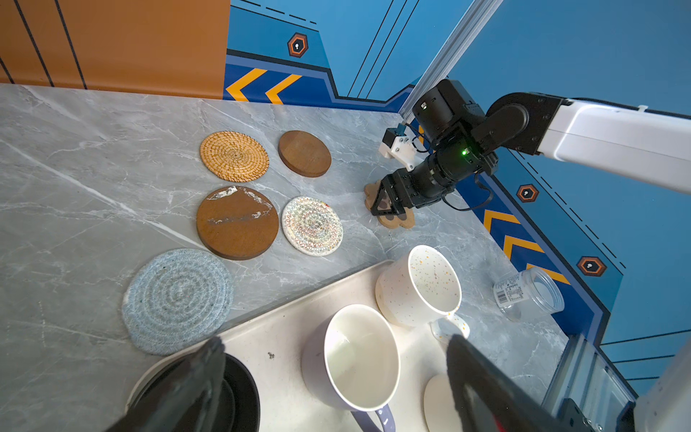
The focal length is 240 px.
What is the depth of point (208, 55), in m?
0.429
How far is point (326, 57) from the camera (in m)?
0.544
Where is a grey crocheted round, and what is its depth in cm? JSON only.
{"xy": [178, 296], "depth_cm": 27.1}
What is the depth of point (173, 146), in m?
0.373
